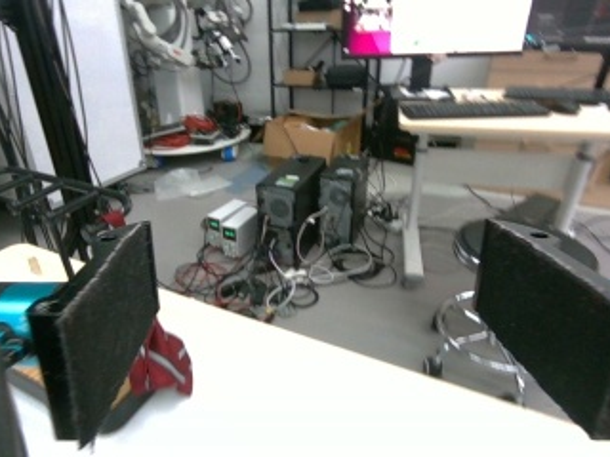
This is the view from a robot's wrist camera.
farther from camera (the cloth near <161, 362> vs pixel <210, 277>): pixel <210, 277>
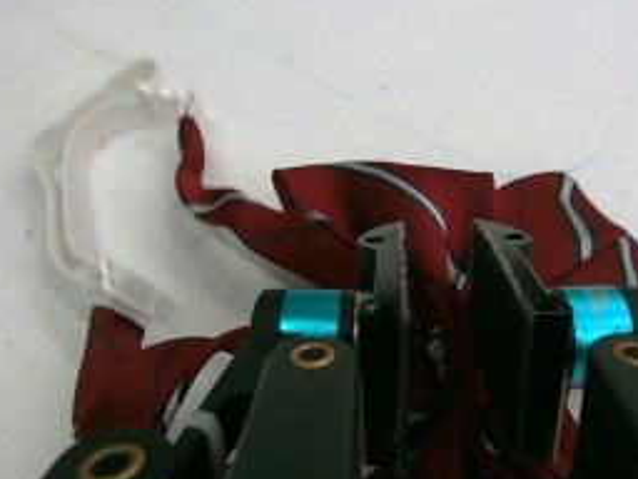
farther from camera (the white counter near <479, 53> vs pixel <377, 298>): the white counter near <479, 53>
